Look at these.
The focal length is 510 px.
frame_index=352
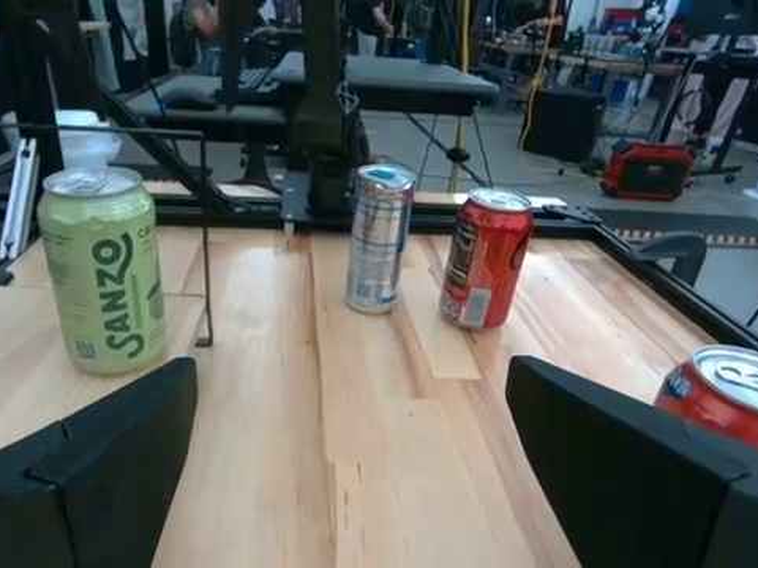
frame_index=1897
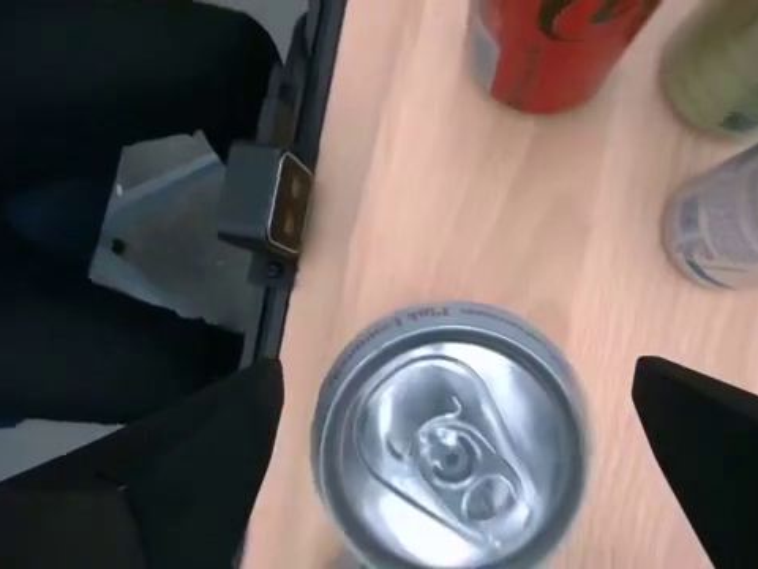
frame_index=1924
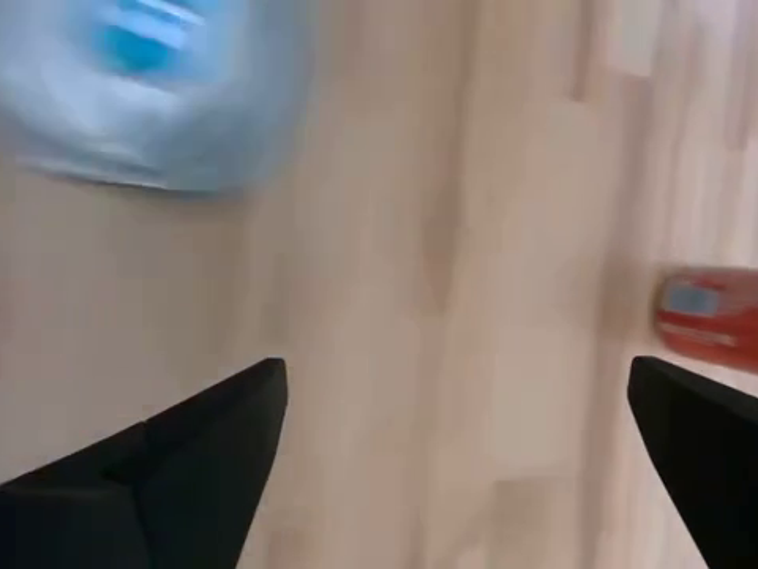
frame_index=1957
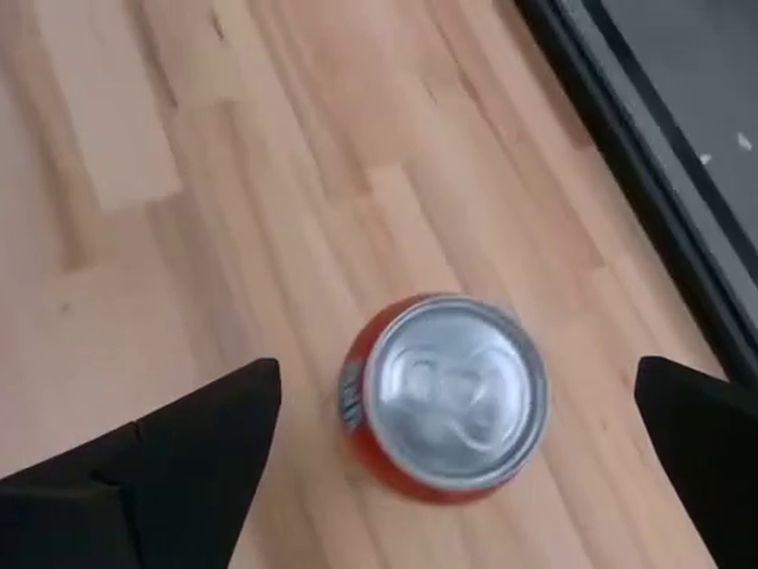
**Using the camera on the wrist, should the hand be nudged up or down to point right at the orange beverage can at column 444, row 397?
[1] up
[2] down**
2

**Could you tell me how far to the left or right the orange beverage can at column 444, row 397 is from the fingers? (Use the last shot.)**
0.003 meters to the left

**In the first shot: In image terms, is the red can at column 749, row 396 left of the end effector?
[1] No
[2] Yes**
1

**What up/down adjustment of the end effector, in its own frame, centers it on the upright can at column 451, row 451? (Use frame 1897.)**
0.009 meters down

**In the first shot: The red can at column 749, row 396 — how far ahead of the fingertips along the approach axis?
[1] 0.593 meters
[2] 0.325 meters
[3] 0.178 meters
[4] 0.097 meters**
4

